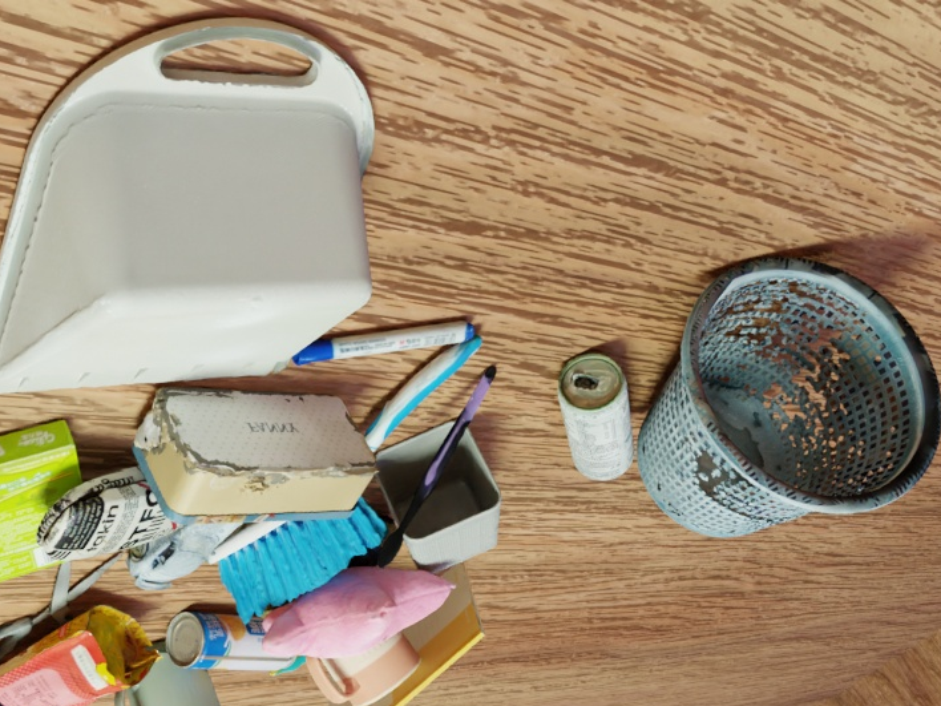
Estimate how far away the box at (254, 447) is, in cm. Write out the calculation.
Edge pixels: (134, 457), (375, 457)
True size parallel to the image plane ≈ 17.6 cm
Apparent size = 375 - 134 = 241 px
Focal length ≈ 1220 px
Distance from the camera = focal length × true size / apparent size = 1220 × 17.6 / 241 = 89.1 cm
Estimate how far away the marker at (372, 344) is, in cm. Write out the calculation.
Edge pixels: (292, 357), (475, 332)
True size parallel to the image plane ≈ 13.5 cm
Apparent size = √((475 - 292)² + (357 - 332)²) = 185 px
Distance from the camera = focal length × true size / apparent size = 1220 × 13.5 / 185 = 89.0 cm
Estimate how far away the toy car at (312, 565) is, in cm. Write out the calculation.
Edge pixels: (242, 596), (388, 521)
True size parallel to the image plane ≈ 15.4 cm
Apparent size = √((388 - 242)² + (596 - 521)²) = 164 px
Distance from the camera = focal length × true size / apparent size = 1220 × 15.4 / 164 = 114.6 cm
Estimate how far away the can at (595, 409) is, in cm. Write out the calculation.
Edge pixels: (589, 352), (601, 481)
True size parallel to the image plane ≈ 11.4 cm
Apparent size = √((601 - 589)² + (481 - 352)²) = 130 px
Distance from the camera = focal length × true size / apparent size = 1220 × 11.4 / 130 = 107.0 cm
